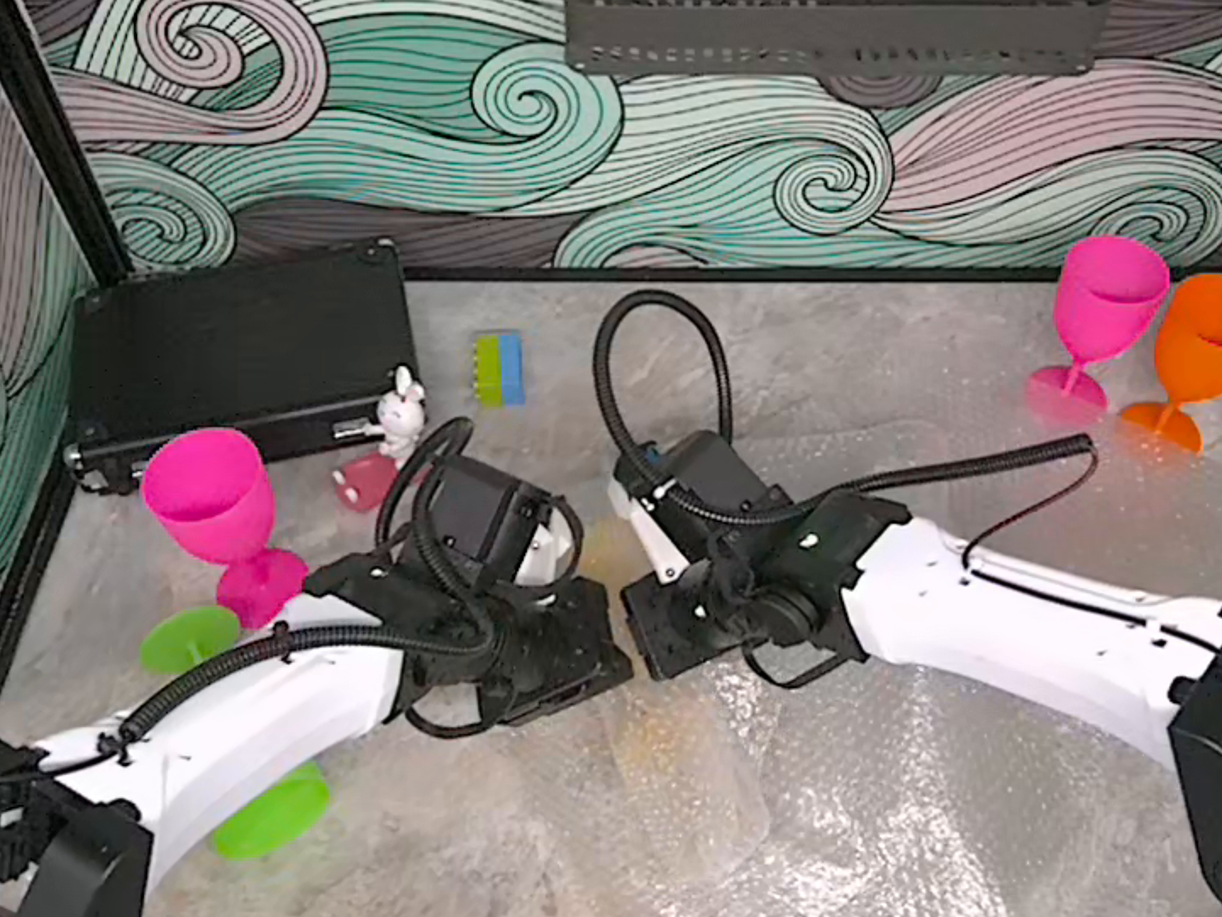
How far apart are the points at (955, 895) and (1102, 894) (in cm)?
11.7
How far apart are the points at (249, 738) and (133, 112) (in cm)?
81.4
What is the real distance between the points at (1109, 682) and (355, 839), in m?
0.57
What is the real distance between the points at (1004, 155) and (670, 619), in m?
0.62
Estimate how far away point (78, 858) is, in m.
0.43
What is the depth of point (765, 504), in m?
0.70
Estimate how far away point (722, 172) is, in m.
1.20
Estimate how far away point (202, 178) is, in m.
1.19
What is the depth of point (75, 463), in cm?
102.8
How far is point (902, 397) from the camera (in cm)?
114.2
